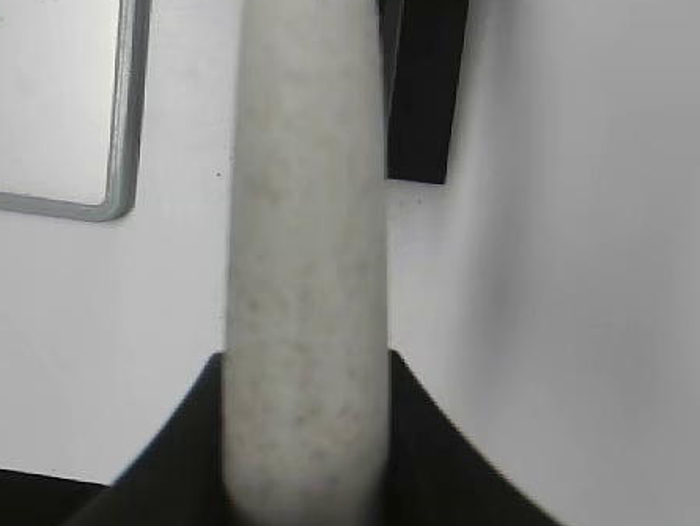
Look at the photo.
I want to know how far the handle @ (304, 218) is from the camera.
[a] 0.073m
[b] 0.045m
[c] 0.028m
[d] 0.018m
a
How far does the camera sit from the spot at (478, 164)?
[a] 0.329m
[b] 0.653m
a
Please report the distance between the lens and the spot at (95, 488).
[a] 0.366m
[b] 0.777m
a
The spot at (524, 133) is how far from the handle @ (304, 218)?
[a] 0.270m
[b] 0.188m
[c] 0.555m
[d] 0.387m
a
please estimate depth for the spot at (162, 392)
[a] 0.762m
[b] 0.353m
b
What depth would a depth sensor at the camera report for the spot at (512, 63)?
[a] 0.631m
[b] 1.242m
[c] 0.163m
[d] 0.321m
d
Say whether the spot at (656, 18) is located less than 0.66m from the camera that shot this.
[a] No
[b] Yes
b
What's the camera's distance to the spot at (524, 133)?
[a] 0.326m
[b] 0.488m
a
